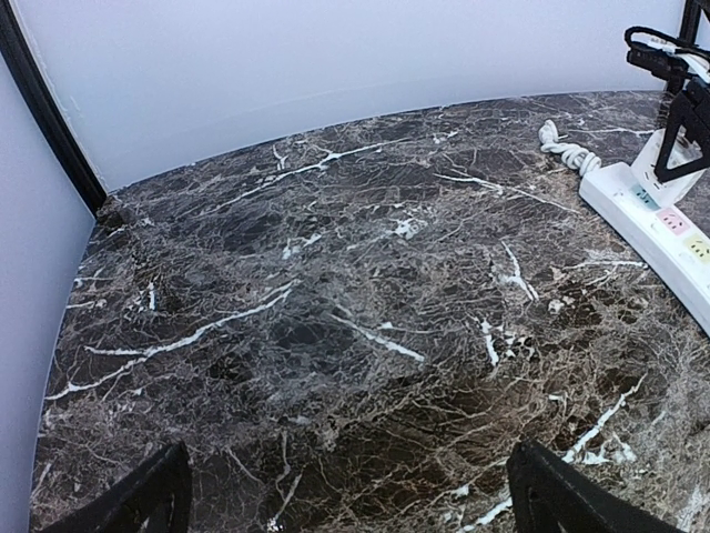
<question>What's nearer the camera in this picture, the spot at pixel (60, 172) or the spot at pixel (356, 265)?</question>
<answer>The spot at pixel (356, 265).</answer>
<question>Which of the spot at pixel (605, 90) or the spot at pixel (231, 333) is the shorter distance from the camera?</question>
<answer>The spot at pixel (231, 333).</answer>
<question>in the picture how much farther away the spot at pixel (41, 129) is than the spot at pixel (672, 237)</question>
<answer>14.1 cm.</answer>
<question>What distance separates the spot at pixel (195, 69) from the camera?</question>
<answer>45.2 cm.</answer>
